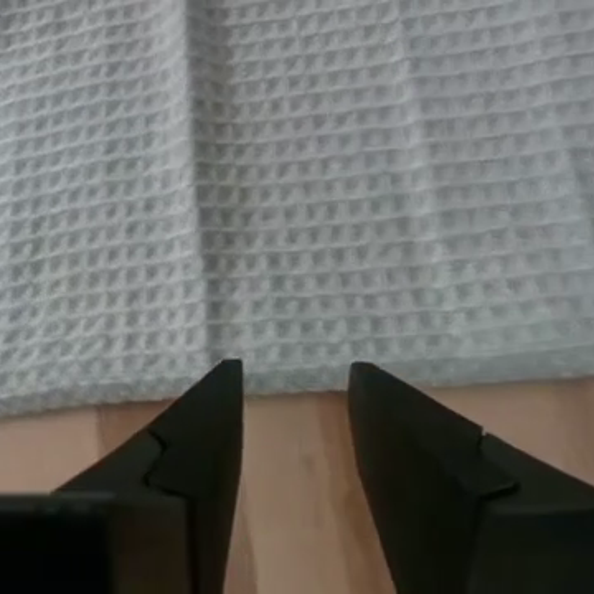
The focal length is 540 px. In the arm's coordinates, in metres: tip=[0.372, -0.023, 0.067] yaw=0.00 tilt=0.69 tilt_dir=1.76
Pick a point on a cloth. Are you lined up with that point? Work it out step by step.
Cloth: at (70, 197)
Going straight down, the gripper lands at: (314, 423)
Error right in the picture ≈ -0.079 m
Error up in the picture ≈ 0.076 m
Picture right, in the arm's axes = (cos(yaw), sin(yaw)) = (cos(0.00), sin(0.00)) = (1.000, 0.000)
Picture up, in the arm's axes = (-sin(yaw), cos(yaw)) = (0.000, 1.000)
Move = error right * picture right + error up * picture up = -0.079 * (1.000, 0.000) + 0.076 * (0.000, 1.000) = (-0.079, 0.076) m
New position = tip + move = (0.372, -0.023) + (-0.079, 0.076) = (0.293, 0.053) m
Length of the move = sqrt((-0.079)^2 + 0.076^2) = 0.110 m
Lined up (within 0.02 m)? 0.110 >= 0.02, so no
